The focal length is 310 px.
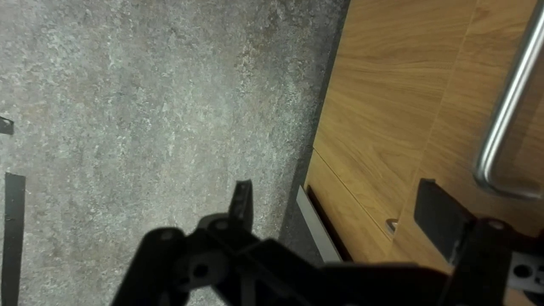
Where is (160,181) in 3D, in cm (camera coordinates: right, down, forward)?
(-32.6, 8.0, 89.8)

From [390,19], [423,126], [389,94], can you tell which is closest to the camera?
[423,126]

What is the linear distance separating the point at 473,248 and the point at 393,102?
39.9cm

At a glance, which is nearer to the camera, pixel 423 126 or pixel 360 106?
pixel 423 126

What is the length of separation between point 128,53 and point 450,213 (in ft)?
2.727

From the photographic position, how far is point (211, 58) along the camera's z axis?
80.8 cm

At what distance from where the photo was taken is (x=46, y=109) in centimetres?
79.7

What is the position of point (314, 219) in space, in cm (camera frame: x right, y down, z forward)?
(8.5, 13.8, 64.9)

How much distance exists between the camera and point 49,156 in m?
0.835

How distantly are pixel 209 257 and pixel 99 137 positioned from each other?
85.2cm

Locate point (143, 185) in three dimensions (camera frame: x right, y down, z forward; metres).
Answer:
(-0.373, 0.092, 0.895)

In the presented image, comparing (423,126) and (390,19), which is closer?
(423,126)

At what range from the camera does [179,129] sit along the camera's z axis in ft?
2.807

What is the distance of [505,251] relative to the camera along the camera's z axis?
94 millimetres

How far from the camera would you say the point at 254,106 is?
86.2 cm

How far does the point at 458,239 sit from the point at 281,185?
830 mm

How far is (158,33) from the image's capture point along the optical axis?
77.5 centimetres

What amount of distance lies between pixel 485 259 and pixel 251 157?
0.829m

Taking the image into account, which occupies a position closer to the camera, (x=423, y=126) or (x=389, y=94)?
(x=423, y=126)

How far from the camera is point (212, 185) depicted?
922 millimetres

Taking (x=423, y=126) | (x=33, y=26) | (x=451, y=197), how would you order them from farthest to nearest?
1. (x=33, y=26)
2. (x=423, y=126)
3. (x=451, y=197)

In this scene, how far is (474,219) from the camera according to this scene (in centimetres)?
12.3

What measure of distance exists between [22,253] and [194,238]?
3.596 feet
